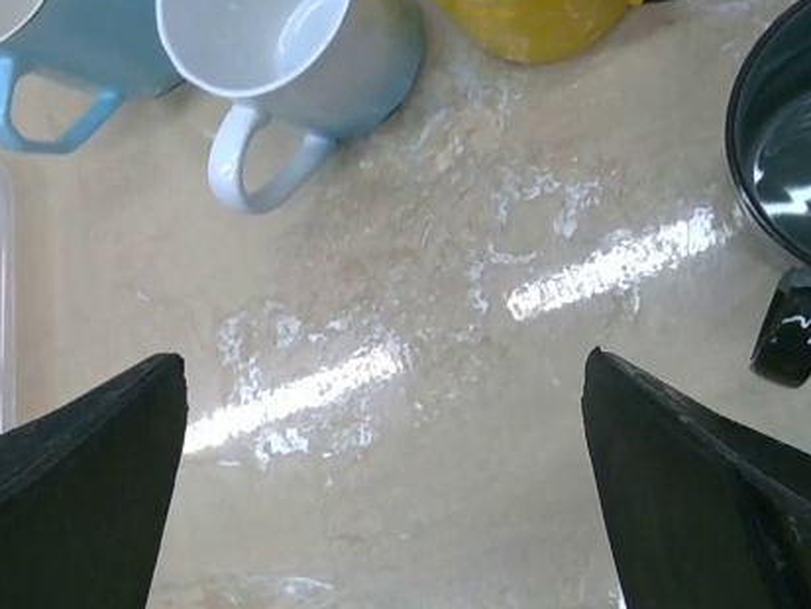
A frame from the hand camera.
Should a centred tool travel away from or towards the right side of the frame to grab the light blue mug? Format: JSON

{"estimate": "away from"}

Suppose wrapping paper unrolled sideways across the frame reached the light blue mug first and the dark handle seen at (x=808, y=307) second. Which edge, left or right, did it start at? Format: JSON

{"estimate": "left"}

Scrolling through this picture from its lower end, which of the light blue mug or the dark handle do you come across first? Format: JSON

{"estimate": "the dark handle"}

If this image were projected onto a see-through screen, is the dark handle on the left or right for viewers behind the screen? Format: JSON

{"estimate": "left"}

